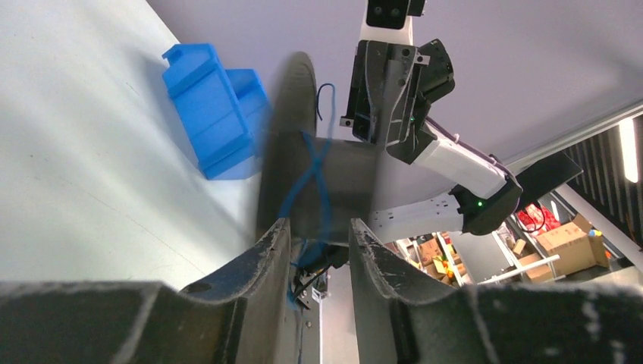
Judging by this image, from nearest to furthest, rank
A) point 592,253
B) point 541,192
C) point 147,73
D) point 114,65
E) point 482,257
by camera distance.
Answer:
point 114,65 < point 147,73 < point 541,192 < point 482,257 < point 592,253

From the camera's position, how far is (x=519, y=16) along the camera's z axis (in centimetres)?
72.4

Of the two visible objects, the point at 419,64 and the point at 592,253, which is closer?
the point at 419,64

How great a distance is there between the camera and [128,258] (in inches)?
13.83

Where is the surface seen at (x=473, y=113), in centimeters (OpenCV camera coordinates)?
(38.8, -17.9, 84.4)

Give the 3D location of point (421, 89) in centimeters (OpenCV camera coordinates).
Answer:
(12.9, -12.3, 43.1)

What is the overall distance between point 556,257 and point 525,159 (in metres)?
3.565

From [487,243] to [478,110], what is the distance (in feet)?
1.705

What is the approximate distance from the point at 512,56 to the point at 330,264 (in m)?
0.646

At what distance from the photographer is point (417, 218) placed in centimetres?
60.5

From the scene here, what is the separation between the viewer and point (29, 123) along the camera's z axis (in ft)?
1.069

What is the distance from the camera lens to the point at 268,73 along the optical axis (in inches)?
30.56

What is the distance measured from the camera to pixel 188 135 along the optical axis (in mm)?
548

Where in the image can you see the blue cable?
(312, 171)

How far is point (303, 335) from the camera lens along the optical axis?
1.872 ft

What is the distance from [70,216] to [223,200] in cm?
25.1

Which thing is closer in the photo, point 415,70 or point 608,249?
point 415,70

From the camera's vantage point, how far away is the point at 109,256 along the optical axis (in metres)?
0.334
